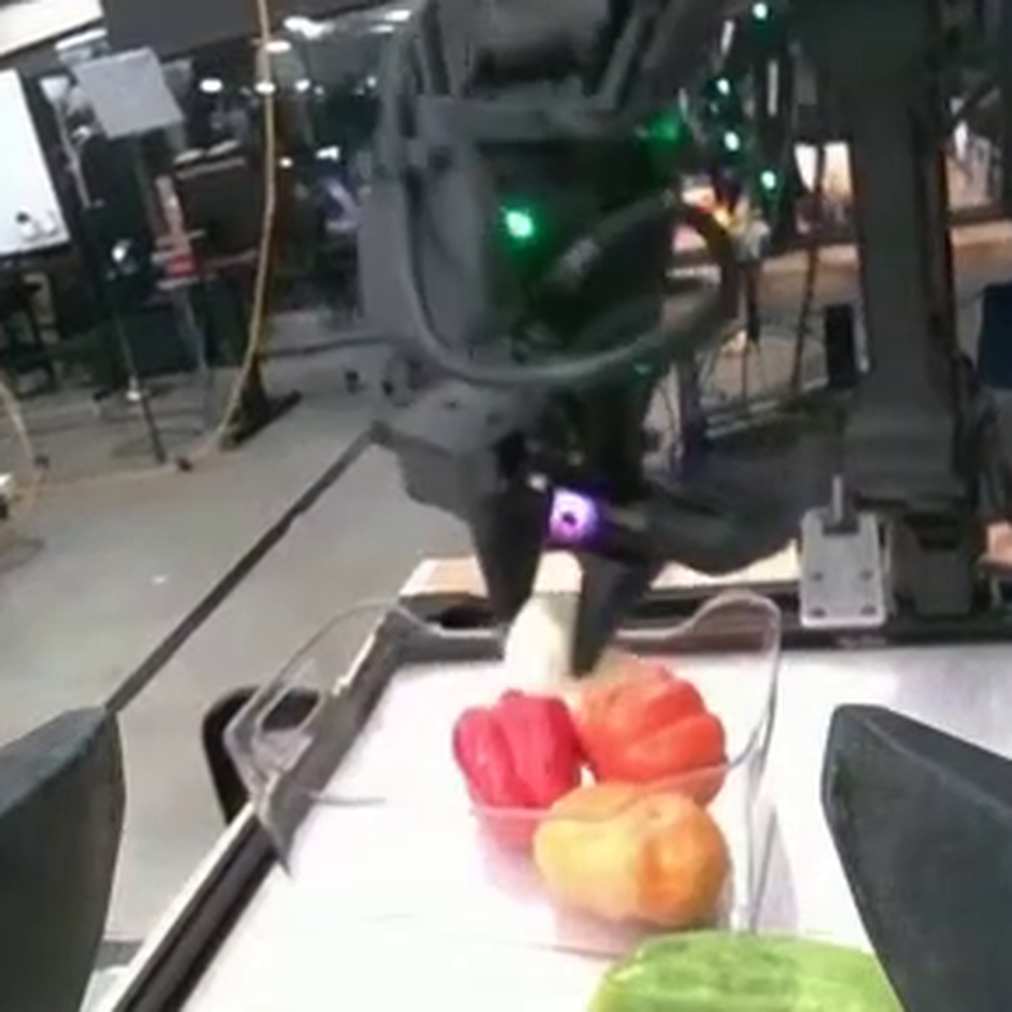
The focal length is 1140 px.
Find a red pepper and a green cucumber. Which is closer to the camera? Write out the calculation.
Red pepper: pixel (516, 747), depth ≈ 58.3 cm
Green cucumber: pixel (782, 1006), depth ≈ 42.5 cm
Compare the depths: 42.5 < 58.3
Answer: green cucumber
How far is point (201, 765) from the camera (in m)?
2.401
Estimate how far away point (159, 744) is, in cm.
252.3
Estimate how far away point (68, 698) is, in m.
2.845
